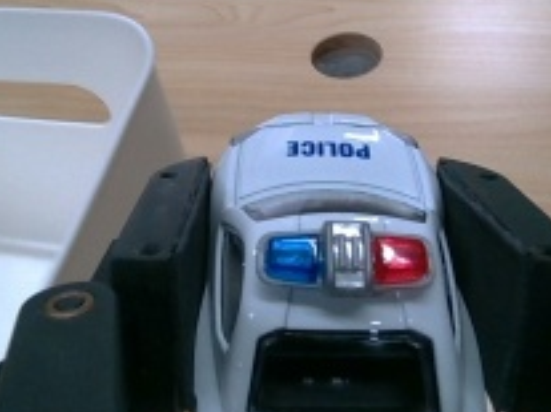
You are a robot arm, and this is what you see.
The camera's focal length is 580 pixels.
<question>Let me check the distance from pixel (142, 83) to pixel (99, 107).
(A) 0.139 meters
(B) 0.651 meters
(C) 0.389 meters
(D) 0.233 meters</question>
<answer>(D) 0.233 meters</answer>
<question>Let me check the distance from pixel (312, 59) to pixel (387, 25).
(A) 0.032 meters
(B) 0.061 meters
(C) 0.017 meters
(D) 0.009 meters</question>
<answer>(B) 0.061 meters</answer>
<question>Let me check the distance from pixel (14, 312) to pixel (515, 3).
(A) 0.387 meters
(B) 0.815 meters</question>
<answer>(A) 0.387 meters</answer>
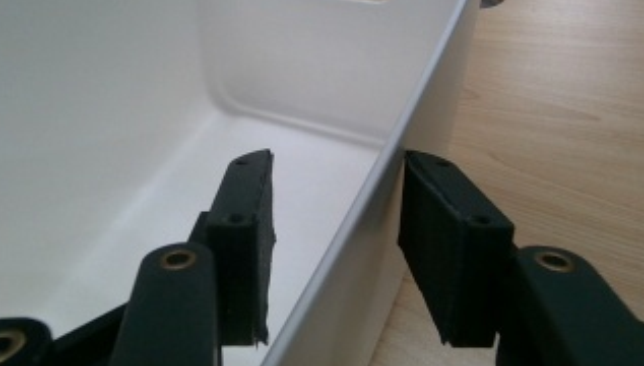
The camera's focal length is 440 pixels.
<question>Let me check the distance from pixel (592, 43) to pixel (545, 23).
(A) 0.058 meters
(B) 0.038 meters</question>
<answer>(B) 0.038 meters</answer>
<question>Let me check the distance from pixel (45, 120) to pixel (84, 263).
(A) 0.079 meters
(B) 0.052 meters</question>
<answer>(A) 0.079 meters</answer>
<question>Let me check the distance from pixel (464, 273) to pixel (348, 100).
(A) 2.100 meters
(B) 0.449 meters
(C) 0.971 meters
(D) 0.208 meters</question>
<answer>(D) 0.208 meters</answer>
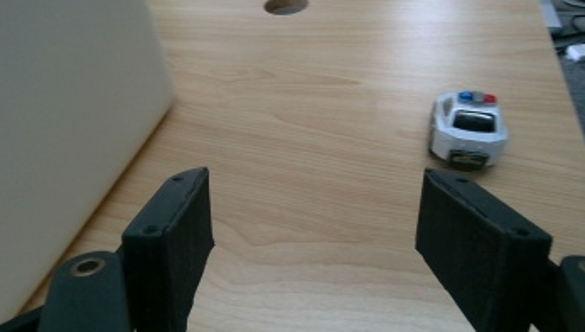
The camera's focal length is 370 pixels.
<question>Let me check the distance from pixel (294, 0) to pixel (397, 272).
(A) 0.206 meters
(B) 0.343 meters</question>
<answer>(B) 0.343 meters</answer>
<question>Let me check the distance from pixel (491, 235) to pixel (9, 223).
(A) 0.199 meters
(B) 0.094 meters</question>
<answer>(A) 0.199 meters</answer>
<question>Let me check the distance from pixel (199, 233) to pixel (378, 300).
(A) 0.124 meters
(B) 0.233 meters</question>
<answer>(A) 0.124 meters</answer>
